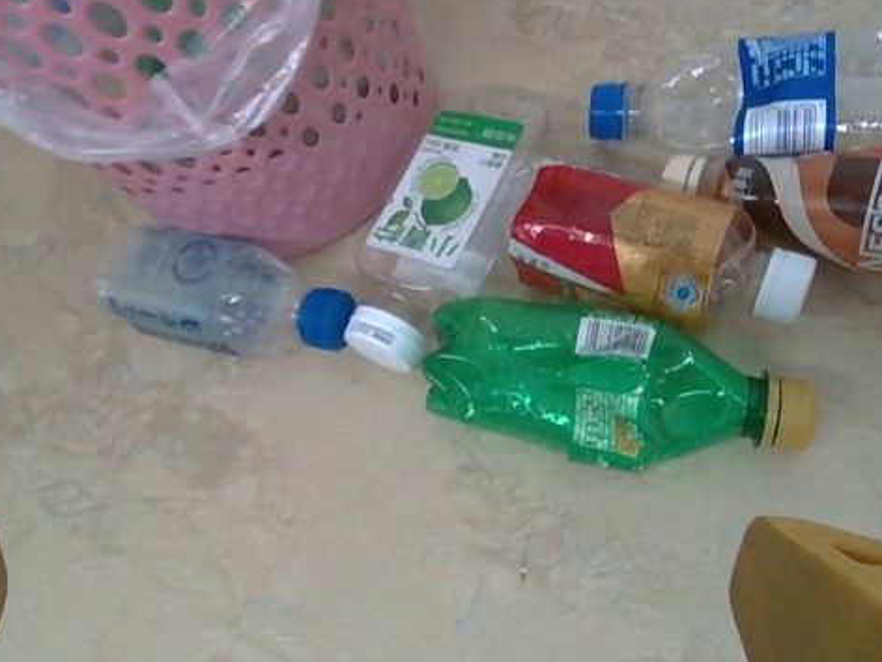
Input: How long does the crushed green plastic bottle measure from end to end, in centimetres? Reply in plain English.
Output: It's 15.4 centimetres long.
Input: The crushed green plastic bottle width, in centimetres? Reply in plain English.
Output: Roughly 6.5 centimetres.
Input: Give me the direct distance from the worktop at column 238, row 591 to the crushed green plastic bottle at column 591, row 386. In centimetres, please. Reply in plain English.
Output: Looks like 19.9 centimetres.
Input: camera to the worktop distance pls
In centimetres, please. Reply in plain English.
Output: 36.4 centimetres from the camera.
